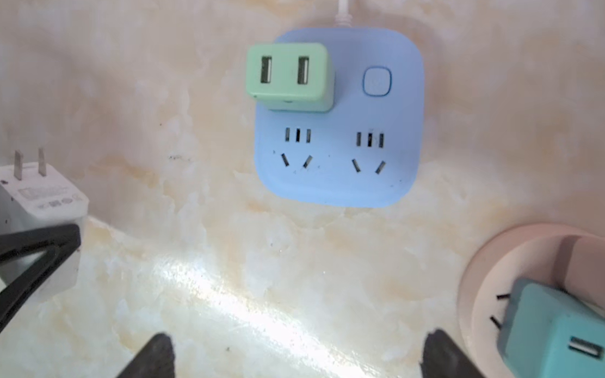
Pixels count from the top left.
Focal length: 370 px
the spot at pixel (491, 104) distance to camera: 22 centimeters
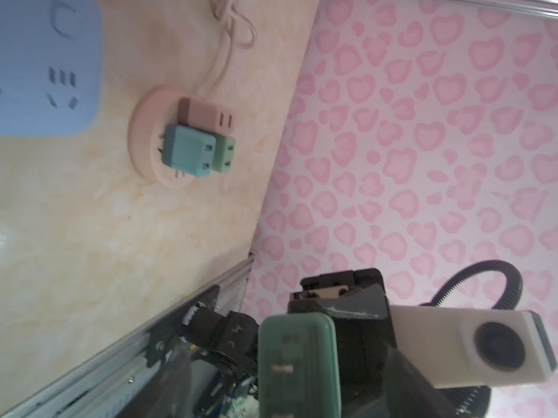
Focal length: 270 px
the spot at pixel (125, 38) distance to camera: 24 centimeters
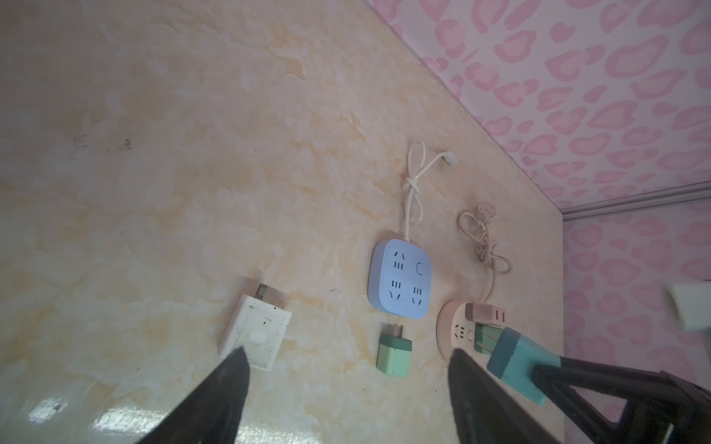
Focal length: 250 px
the spot at pixel (311, 425) distance to camera: 29 centimeters
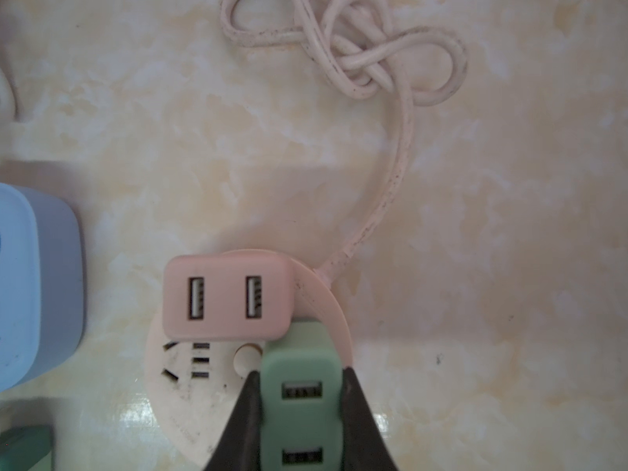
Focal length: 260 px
the spot at pixel (543, 145) distance to camera: 17 centimeters
